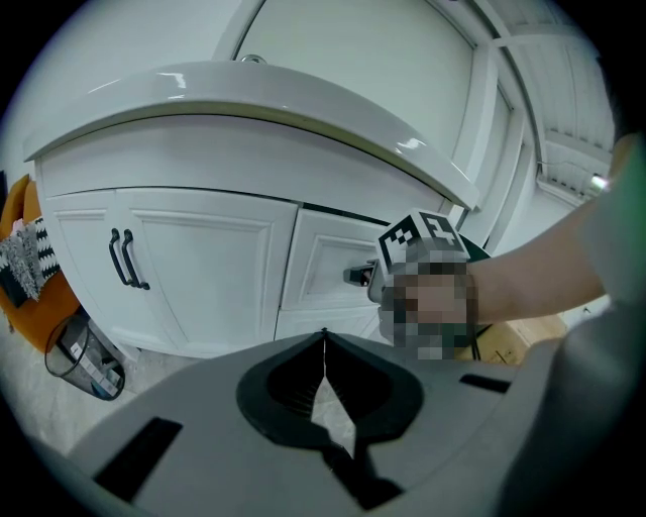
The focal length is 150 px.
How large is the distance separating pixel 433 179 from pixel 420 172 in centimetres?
3.1

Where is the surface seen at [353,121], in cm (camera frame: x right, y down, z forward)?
(3.4, -15.0, 13.1)

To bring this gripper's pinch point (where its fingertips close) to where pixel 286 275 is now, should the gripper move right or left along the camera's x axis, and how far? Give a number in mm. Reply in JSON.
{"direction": "left", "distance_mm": 74}

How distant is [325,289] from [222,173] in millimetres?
270

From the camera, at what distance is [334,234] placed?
9.80 inches

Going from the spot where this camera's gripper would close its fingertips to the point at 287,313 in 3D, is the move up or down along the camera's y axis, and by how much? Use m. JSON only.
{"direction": "down", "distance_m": 0.071}

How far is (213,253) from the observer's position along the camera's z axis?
0.211 meters

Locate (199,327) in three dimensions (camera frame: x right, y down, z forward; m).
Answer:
(-0.296, 0.166, 0.290)

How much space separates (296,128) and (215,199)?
0.137m

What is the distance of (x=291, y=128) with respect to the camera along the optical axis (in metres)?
0.148

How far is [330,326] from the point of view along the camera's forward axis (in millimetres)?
413

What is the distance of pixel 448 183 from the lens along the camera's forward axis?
0.205 meters

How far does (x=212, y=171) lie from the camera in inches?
5.93

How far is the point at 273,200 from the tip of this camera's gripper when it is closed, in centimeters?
17.5

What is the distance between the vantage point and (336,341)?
0.094 meters

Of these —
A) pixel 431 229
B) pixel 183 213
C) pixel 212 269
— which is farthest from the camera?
pixel 212 269

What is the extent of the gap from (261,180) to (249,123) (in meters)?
0.071

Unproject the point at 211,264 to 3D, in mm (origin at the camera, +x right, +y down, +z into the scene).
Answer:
(-182, 9, 219)

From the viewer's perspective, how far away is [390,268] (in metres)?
0.161

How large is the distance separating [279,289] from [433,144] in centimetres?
35.6

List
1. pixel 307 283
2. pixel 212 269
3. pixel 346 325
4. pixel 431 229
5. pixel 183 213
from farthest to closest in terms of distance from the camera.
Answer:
1. pixel 346 325
2. pixel 307 283
3. pixel 212 269
4. pixel 183 213
5. pixel 431 229

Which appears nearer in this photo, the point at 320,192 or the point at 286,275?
the point at 320,192

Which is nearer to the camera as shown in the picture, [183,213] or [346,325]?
[183,213]

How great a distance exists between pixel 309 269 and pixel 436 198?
298mm

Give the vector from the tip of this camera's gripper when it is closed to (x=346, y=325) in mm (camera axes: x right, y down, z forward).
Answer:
(65, 148, 324)

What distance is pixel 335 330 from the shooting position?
43.4 centimetres

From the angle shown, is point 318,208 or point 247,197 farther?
point 318,208
